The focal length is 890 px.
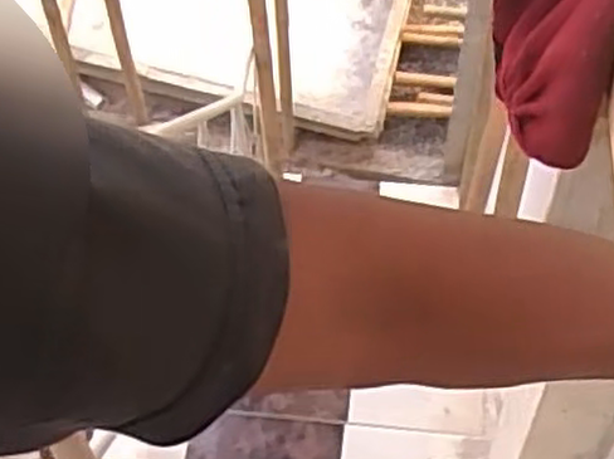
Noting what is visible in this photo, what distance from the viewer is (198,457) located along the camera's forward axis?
7.518 ft

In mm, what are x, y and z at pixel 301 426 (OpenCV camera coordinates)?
(-10, 523, 2400)

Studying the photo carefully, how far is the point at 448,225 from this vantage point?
0.337m

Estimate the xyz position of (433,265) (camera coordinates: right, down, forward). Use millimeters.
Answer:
(48, 13, 331)

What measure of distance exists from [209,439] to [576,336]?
81.75 inches

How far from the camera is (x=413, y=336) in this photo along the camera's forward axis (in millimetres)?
333

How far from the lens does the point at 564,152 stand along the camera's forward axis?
2.222 ft

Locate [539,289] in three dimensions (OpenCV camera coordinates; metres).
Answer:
(0.090, 0.023, 0.341)

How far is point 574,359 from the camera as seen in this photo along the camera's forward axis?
1.223ft

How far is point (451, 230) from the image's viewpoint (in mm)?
336

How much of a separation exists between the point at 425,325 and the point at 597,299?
0.252 ft

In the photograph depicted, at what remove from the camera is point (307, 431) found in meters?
2.399

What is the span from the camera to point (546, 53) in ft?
2.137

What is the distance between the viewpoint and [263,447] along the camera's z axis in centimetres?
232.9
